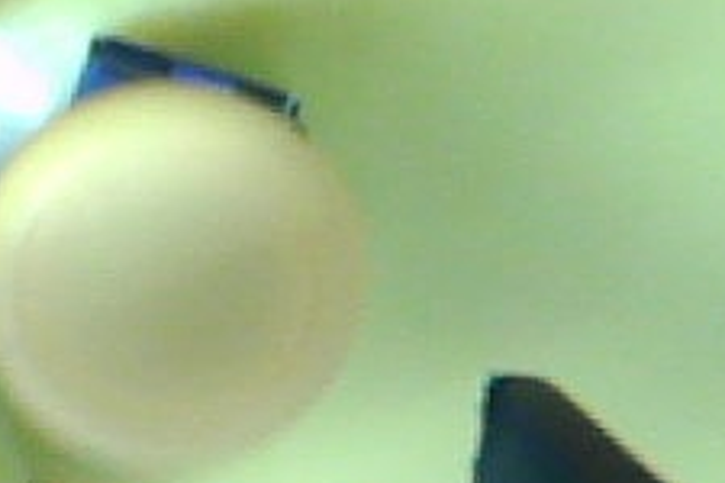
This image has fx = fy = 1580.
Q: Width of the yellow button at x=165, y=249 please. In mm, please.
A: 37 mm
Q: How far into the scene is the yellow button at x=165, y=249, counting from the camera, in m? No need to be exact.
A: 0.15 m
